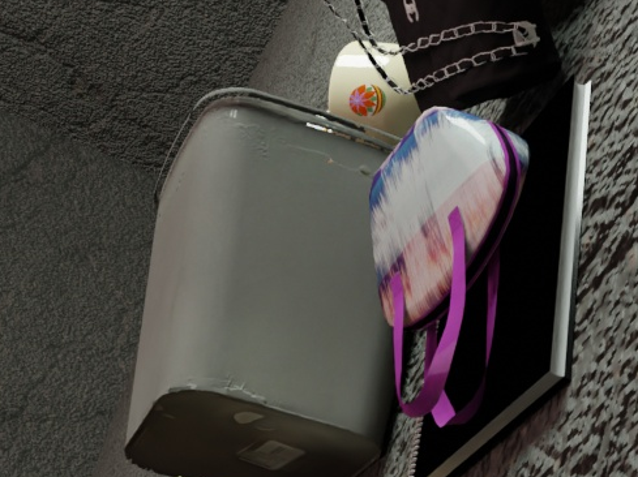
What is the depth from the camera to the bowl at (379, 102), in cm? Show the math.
Edge pixels: (388, 42), (388, 150)
Actual size across the line of sight ≈ 8.3 cm
Size in pixels = 150 - 42 = 108 px
Focal length ≈ 1200 px
Depth = focal length * actual size / size in pixels = 1200 * 8.3 / 108 = 92.2 cm
